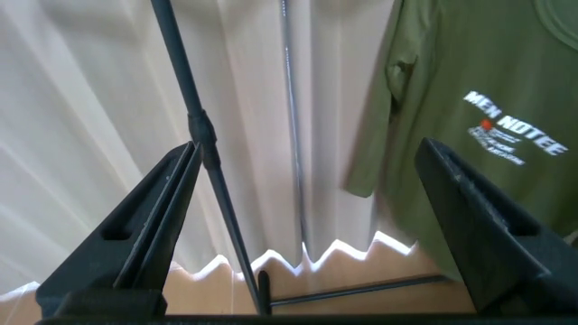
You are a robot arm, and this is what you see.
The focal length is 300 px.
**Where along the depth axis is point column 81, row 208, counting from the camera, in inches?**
About 33.0 inches.

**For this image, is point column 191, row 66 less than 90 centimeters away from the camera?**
Yes.

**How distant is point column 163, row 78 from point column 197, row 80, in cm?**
About 6.8 centimeters.

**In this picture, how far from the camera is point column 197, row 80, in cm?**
About 60.5 centimeters.

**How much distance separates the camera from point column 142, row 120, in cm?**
About 65.8 centimeters.

